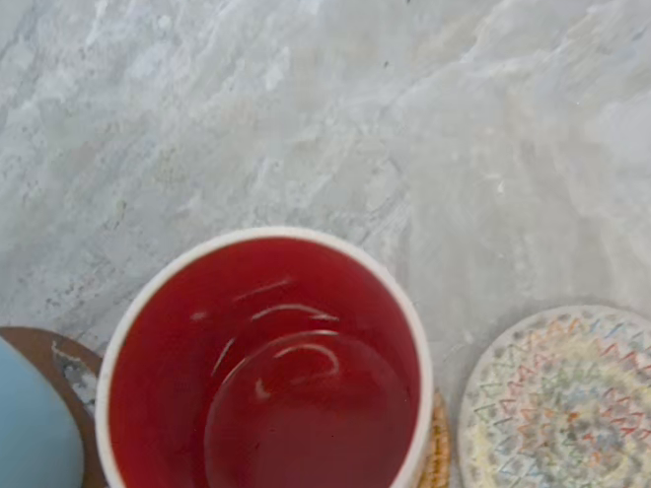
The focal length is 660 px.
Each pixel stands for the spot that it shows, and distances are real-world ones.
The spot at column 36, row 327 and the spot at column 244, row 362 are 9.2 centimeters apart.
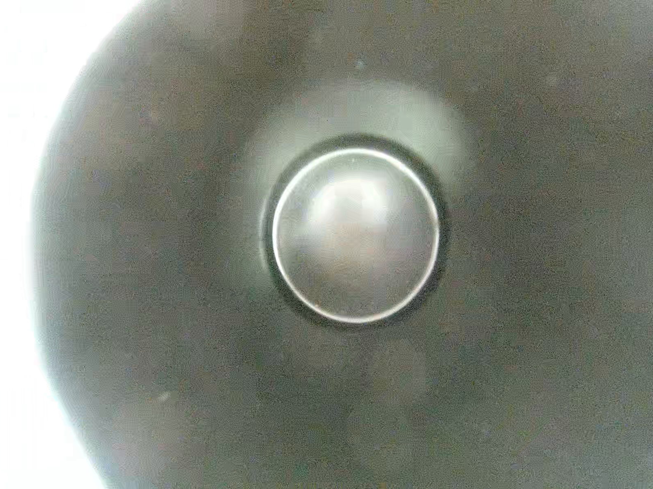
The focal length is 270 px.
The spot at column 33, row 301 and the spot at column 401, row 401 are 7.9 centimeters apart.
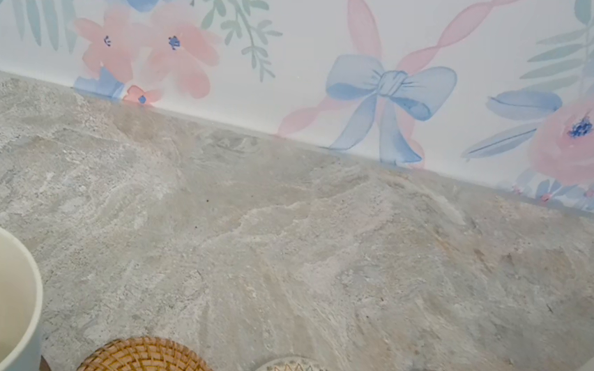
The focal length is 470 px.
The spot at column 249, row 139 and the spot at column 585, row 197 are 48.9 centimeters apart.
